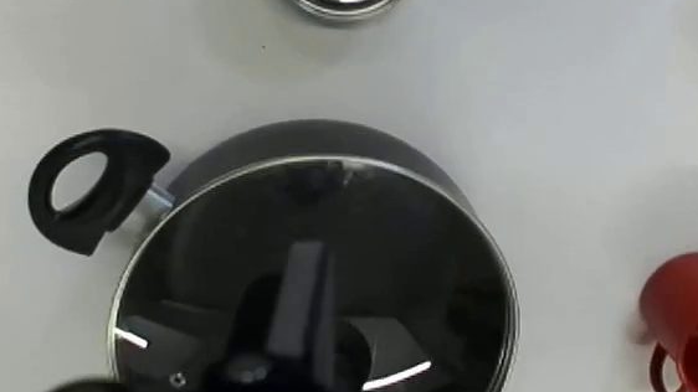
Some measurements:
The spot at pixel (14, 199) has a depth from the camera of six hundred thirty-two millimetres.
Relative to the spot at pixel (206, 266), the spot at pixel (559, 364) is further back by ninety-nine millimetres.
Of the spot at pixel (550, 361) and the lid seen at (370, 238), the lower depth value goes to the lid seen at (370, 238).
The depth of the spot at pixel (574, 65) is six hundred twenty-six millimetres.
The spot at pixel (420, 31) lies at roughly six hundred seven millimetres from the camera.
